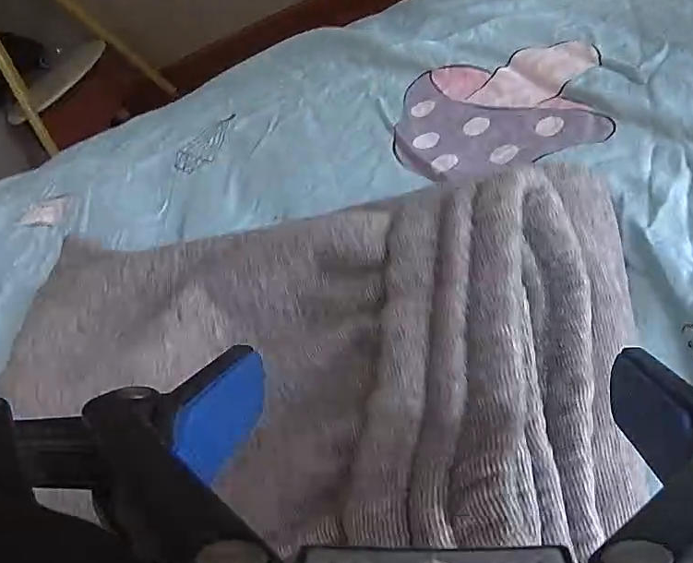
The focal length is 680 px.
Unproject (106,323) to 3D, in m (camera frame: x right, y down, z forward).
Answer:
(-0.107, 0.020, 0.293)

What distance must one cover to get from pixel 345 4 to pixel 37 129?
3.222 feet

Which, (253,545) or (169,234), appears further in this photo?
(169,234)

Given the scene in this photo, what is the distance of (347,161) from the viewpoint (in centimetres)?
42.4

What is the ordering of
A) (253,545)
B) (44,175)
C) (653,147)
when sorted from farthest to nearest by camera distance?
(44,175) > (653,147) > (253,545)

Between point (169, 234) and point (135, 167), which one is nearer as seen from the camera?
point (169, 234)

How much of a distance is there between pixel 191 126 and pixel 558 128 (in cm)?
33.7

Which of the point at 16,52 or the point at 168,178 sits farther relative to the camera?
the point at 16,52

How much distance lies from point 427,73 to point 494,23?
61 millimetres

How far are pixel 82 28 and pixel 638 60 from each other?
209.0 centimetres

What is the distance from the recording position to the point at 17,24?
204.4cm

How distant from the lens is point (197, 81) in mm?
2133

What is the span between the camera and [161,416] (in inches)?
3.90

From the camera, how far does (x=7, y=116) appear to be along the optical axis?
1.996m

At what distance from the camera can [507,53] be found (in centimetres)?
41.4

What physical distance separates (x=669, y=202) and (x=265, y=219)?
0.242 m

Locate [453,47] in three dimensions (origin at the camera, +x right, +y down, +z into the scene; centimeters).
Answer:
(7.1, -15.8, 44.5)

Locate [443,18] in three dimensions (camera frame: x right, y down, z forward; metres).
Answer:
(0.069, -0.192, 0.475)

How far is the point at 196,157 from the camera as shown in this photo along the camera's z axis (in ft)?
1.735

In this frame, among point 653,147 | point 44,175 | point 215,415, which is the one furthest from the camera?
point 44,175

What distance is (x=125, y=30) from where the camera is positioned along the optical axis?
2.046 metres

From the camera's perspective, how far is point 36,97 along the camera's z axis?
1934mm

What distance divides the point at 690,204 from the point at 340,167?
0.217 meters
